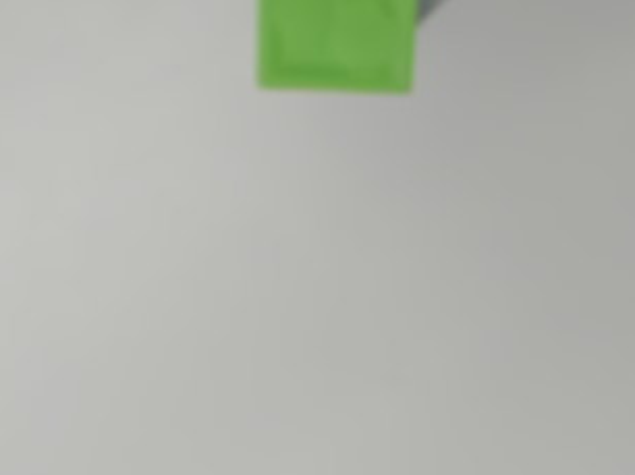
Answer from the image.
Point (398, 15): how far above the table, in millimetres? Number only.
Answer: 103
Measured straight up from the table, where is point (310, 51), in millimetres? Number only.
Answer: 103
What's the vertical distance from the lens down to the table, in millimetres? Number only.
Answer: 458
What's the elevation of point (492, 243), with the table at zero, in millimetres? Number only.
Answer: 0
